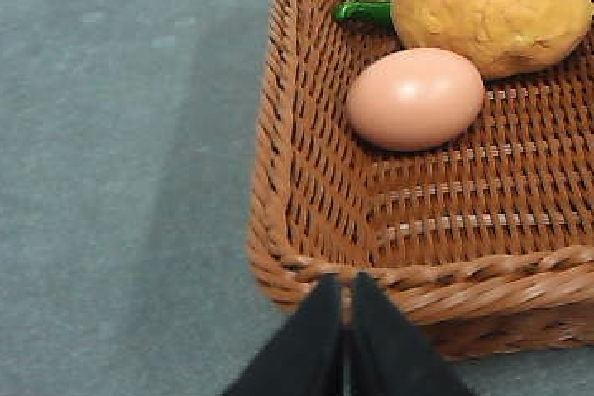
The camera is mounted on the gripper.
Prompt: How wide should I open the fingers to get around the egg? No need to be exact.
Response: About 0.06 metres.

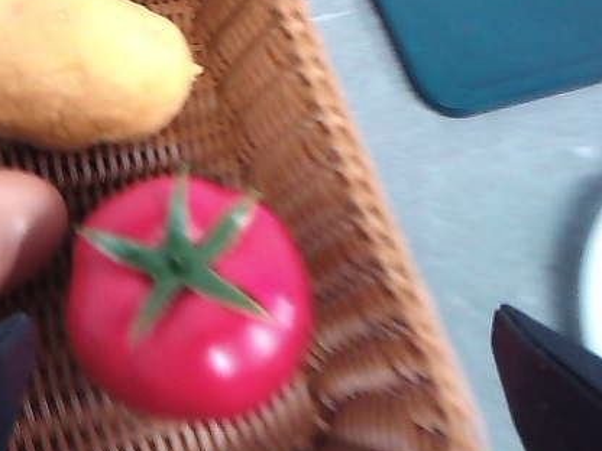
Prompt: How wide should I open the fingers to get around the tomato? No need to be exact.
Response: About 0.08 metres.

